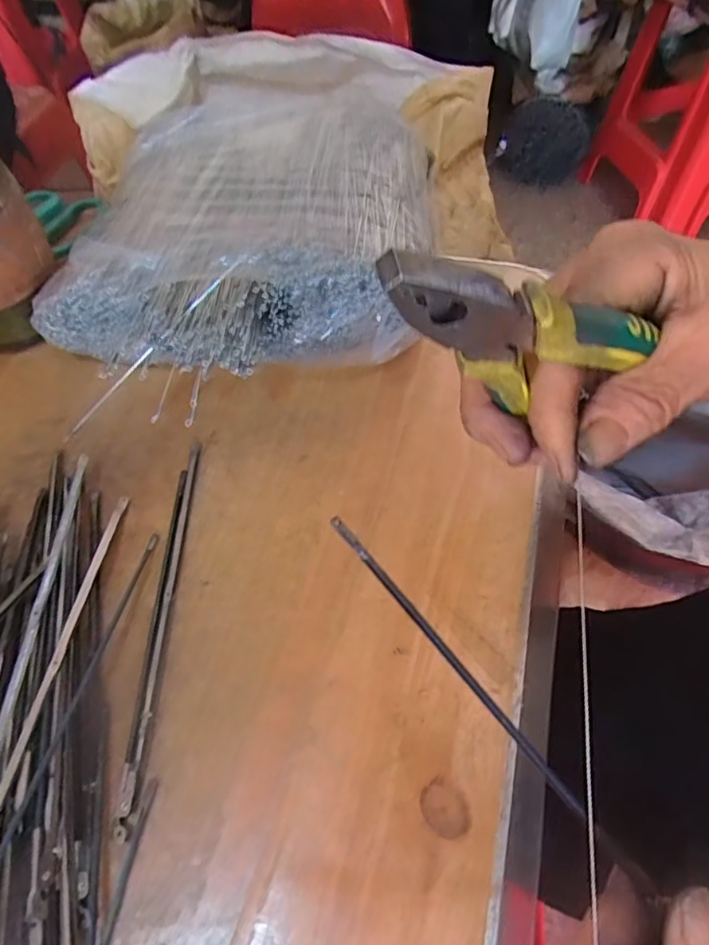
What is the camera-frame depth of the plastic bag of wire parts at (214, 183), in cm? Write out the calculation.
Edge pixels: (71, 248), (431, 248)
True size across the line of sight ≈ 26.0 cm
Apparent size = 431 − 71 = 360 px
Focal length ≈ 560 px
Depth = focal length × true size / apparent size = 560 × 26.0 / 360 = 40.4 cm
